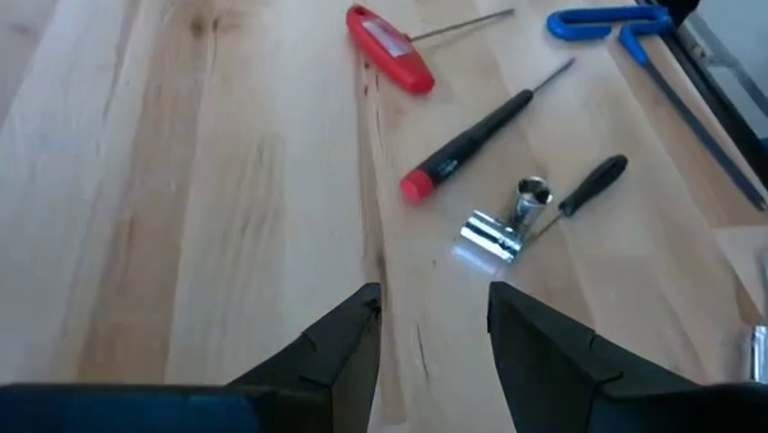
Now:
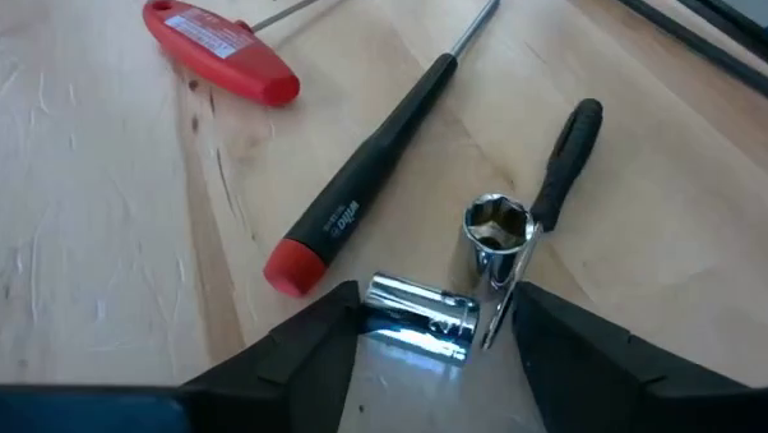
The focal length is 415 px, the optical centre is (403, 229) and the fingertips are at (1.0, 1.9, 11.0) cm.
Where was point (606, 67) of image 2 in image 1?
[629, 124]
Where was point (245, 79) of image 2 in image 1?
[403, 74]
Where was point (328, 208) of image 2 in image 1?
[441, 159]
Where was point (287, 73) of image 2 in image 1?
[429, 76]
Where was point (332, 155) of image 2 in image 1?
[442, 132]
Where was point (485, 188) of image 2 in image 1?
[530, 173]
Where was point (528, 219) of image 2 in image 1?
[551, 196]
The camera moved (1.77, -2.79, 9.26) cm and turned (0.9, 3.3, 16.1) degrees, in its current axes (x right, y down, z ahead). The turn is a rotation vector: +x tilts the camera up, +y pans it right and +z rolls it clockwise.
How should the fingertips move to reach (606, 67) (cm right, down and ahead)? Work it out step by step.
Match in image 1: (629, 124)
Lens distortion: small
Without the rotation = (629, 124) rotated by (-0.9, -3.3, -16.1) degrees = (563, 80)
Parallax in x = 563 - 606 = -43 px
Pixels from centre = 563 - 403 = 160 px
Depth = (focal length × move right - pixels from centre × move ahead) / parallax = (415 × 1.77 - 160 × 9.26) / (-43) = (734.55 - 1481.6) / (-43) = -747.05 / (-43) = 17.4 cm
Right of the camera = (x - centre x) × depth / focal length = (606 - 403) × 17.4 / 415 = 8.5 cm
Down from the camera = (y - centre y) × depth / focal length = (67 - 229) × 17.4 / 415 = -6.8 cm
From the fingertips = (right, down, depth) - fingertips = (8.5, -6.8, 17.4) - (1.0, 1.9, 11.0) = (7.5, -8.7, 6.4) cm
Between the fingers? no
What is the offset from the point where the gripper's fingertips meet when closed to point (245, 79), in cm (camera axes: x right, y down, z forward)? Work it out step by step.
Match in image 1: (403, 74)
Lens distortion: small
Without the rotation = (403, 74) rotated by (-0.9, -3.3, -16.1) degrees = (337, 90)
Parallax in x = 337 - 245 = 92 px
Pixels from centre = 337 - 403 = -66 px
Depth = (focal length × move right - pixels from centre × move ahead) / parallax = (415 × 1.77 - (-66) × 9.26) / 92 = (734.55 - (-611.16)) / 92 = 1345.71 / 92 = 14.6 cm
Right of the camera = (x - centre x) × depth / focal length = (245 - 403) × 14.6 / 415 = -5.6 cm
Down from the camera = (y - centre y) × depth / focal length = (79 - 229) × 14.6 / 415 = -5.3 cm
From the fingertips = (right, down, depth) - fingertips = (-5.6, -5.3, 14.6) - (1.0, 1.9, 11.0) = (-6.6, -7.2, 3.6) cm
Between the fingers? no
